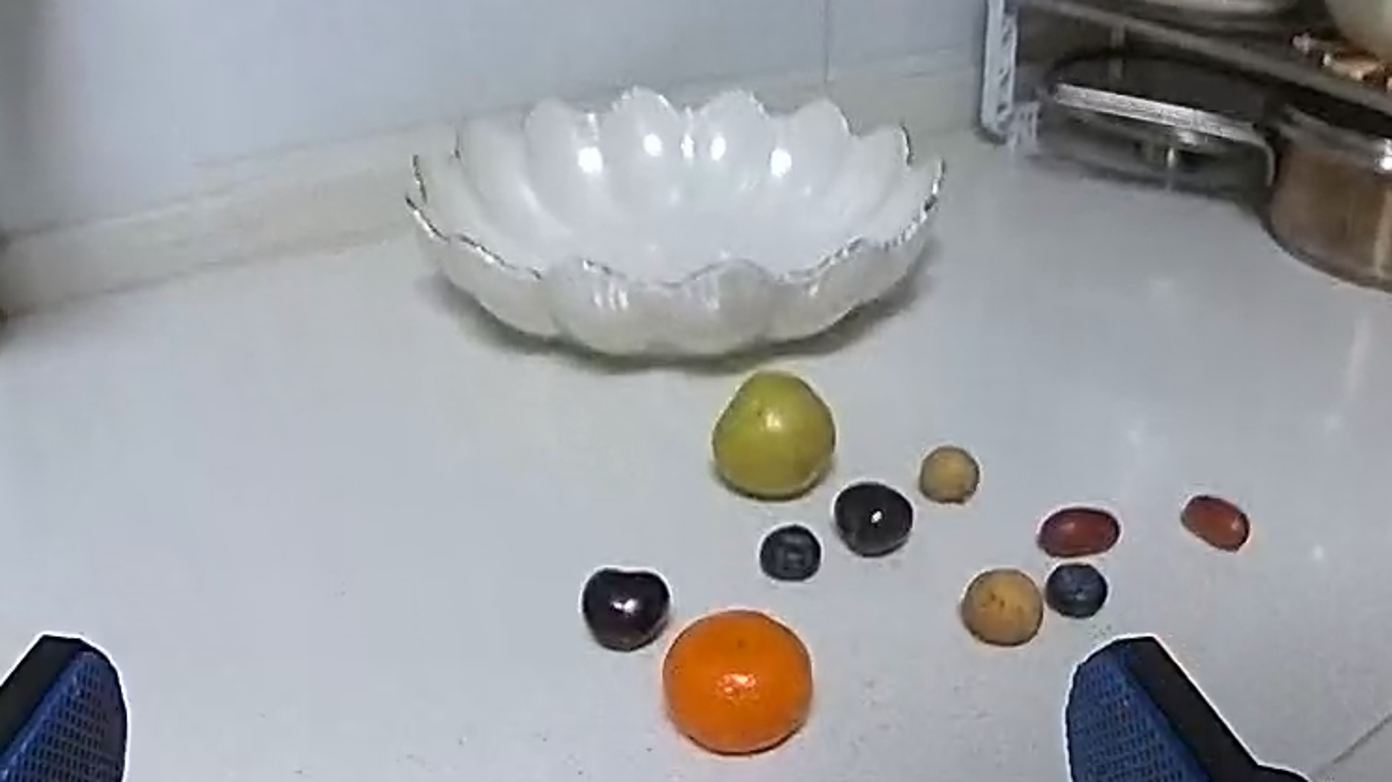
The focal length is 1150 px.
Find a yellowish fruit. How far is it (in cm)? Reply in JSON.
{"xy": [779, 435], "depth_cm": 42.5}
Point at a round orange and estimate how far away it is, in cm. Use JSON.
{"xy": [737, 680], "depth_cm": 31.7}
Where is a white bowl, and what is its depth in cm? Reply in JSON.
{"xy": [644, 224], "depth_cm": 67.9}
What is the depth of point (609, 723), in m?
0.34
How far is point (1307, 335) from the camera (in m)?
0.54
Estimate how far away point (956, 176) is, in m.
0.76
